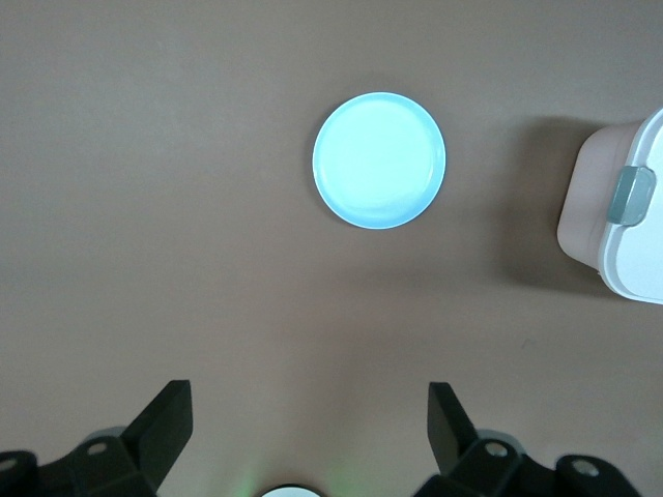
* **deeper object, the blue plate at (380, 159) vs the box at (622, 222):** The blue plate
* **the spot at (460, 302) depth:** 0.631 m
* **depth reading for the spot at (394, 84):** 0.552 m
* **measured depth of the bare brown table at (156, 207):** 0.569 m
* **the spot at (386, 82) or the spot at (634, 383) in front:** The spot at (386, 82)
